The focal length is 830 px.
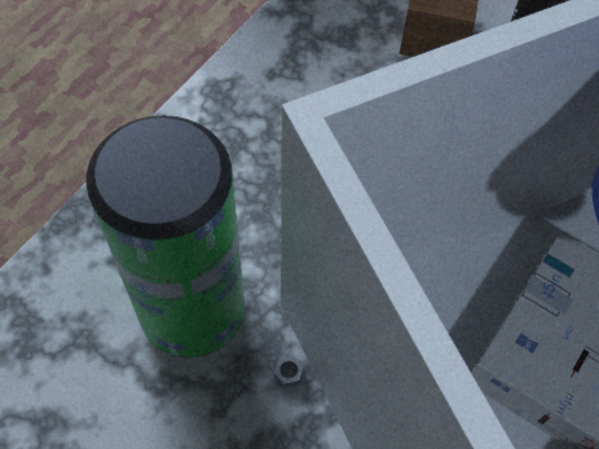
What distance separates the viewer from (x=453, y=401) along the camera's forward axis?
229 mm

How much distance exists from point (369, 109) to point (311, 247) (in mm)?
60

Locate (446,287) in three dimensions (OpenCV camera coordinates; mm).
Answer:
(76, 33, 429)

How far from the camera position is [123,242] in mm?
305

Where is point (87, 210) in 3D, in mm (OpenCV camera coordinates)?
(-113, -7, 449)

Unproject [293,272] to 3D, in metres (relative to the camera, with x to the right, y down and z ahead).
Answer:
(-0.003, 0.021, 0.364)

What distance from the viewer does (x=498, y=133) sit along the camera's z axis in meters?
0.344

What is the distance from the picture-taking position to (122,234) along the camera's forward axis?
0.299 m

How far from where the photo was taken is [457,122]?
319 mm

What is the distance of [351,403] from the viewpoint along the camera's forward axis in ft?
1.157

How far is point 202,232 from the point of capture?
304mm

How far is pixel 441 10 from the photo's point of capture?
0.471 m

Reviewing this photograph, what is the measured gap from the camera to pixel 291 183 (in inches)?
11.98
